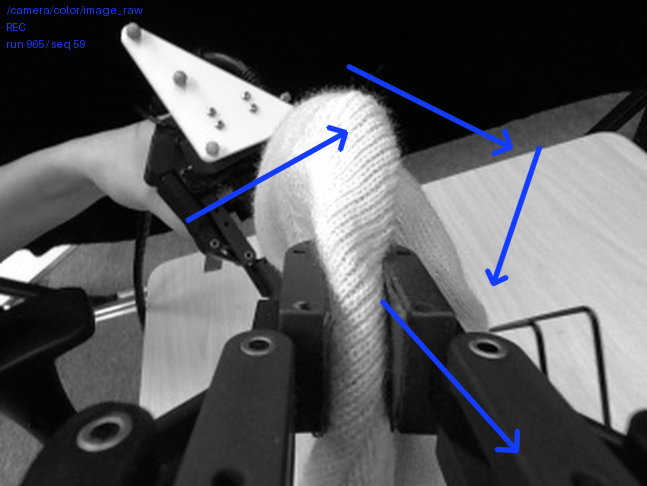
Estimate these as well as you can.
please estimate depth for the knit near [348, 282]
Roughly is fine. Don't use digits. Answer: eighty-four millimetres
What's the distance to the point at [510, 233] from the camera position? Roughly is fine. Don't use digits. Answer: four hundred seventy-four millimetres
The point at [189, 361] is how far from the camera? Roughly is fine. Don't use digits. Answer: four hundred thirty-five millimetres
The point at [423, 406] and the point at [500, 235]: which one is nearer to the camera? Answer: the point at [423, 406]
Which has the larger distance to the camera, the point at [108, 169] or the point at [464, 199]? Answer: the point at [464, 199]
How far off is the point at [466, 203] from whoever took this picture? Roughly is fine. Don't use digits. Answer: five hundred fifteen millimetres
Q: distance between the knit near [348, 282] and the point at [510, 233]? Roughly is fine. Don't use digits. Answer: four hundred thirty-five millimetres
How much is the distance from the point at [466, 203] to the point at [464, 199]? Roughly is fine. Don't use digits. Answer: seven millimetres
